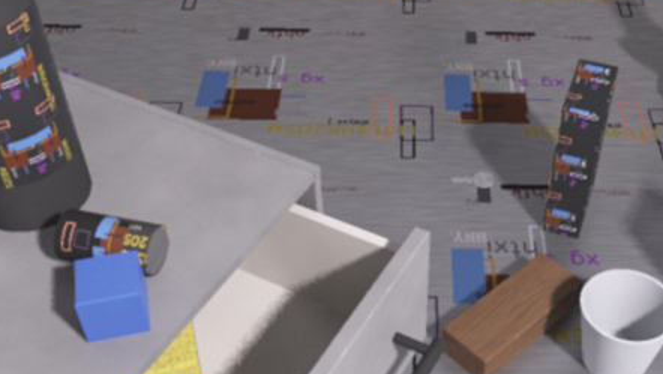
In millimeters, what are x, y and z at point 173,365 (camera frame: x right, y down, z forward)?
(-111, 126, 659)

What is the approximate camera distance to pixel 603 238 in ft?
3.15

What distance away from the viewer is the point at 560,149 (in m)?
0.89

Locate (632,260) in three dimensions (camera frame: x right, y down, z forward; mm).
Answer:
(315, 77, 934)

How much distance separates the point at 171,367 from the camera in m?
0.66

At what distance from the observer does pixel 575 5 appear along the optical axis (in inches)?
51.01

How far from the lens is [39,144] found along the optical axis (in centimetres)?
59.2

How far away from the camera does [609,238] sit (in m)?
0.96

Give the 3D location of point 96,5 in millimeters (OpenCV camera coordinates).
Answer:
(-325, -253, 1332)

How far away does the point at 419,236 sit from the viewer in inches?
24.50

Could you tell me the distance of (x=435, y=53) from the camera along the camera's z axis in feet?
4.00

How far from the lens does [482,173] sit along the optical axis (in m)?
1.04
